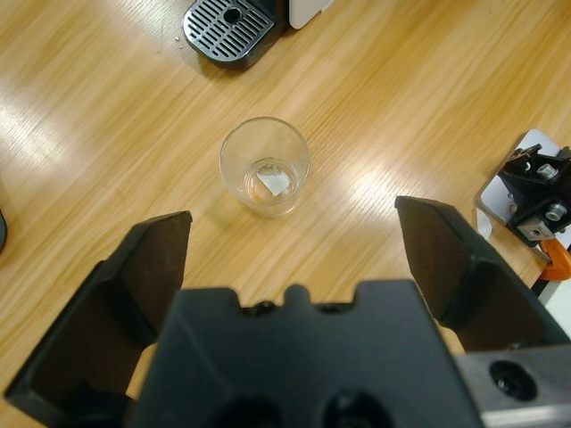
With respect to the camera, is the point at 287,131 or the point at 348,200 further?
the point at 348,200

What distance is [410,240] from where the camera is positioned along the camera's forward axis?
0.110 metres

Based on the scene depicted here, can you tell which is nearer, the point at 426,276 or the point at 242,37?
the point at 426,276

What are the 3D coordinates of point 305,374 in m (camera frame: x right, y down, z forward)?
(0.002, 0.023, 0.043)

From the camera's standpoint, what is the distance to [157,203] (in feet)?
0.933

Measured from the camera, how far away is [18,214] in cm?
28.1

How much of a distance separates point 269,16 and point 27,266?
36.8cm

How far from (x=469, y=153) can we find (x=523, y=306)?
288 millimetres

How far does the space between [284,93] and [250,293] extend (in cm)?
22.4

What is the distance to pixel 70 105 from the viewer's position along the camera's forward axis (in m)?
0.291

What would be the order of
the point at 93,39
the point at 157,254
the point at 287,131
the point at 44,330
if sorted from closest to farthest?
the point at 157,254
the point at 287,131
the point at 44,330
the point at 93,39

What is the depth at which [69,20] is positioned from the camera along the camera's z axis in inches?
11.78

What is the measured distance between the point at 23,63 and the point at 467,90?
1.696ft

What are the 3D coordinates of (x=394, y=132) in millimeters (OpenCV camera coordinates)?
(114, -110, 293)

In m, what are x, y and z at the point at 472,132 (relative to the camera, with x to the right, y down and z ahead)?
(0.202, -0.110, 0.294)

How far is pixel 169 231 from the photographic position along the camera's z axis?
102 millimetres

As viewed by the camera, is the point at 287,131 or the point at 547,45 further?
the point at 547,45

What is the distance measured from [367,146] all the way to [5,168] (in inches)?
15.88

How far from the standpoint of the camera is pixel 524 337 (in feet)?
0.205

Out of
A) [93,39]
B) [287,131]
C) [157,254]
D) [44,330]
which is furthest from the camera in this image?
[93,39]

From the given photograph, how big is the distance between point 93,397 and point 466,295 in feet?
0.335

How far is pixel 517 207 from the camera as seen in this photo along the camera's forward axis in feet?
0.920

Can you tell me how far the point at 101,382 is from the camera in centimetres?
6.9
